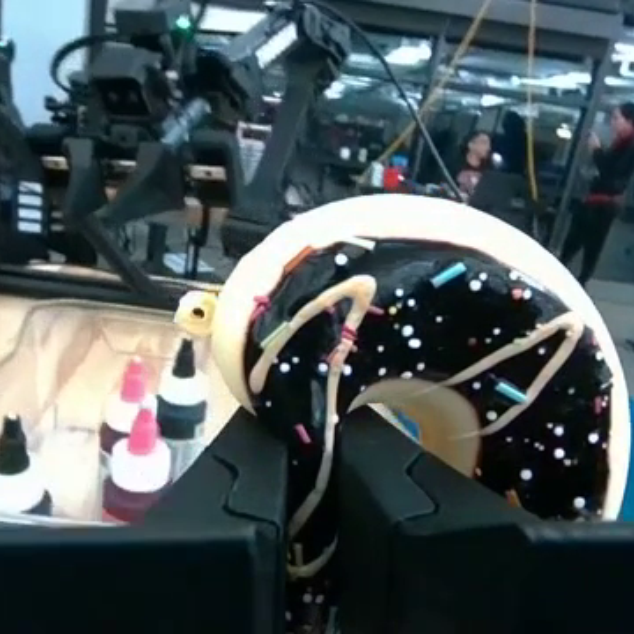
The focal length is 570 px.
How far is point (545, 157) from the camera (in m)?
4.33
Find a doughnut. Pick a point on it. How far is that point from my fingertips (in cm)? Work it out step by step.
Where the fingertips would meet: at (310, 409), depth ≈ 10.9 cm
Doughnut: at (400, 309), depth ≈ 8.6 cm
Ahead = object depth - fingertip depth = 8.6 - 10.9 = -2.3 cm
Right of the fingertips ≈ 1.1 cm
Down from the fingertips ≈ -1.9 cm
Straight-line distance = √(ahead² + right² + down²) = √((-2.3)² + 1.1² + (-1.9)²) = 3.2 cm
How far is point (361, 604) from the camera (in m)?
0.07
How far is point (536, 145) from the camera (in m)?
4.32
